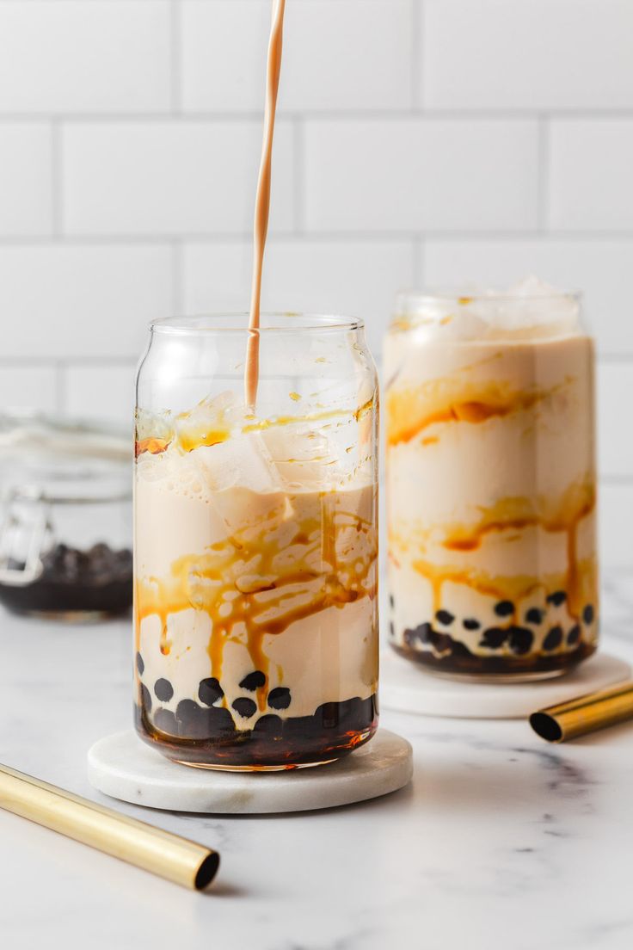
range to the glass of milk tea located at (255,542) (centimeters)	55.7
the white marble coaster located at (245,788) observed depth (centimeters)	56.5
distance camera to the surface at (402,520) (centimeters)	68.3
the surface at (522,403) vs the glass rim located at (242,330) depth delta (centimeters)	10.1
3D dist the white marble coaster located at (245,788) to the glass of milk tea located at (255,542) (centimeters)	7.3
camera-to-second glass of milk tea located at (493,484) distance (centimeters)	66.2
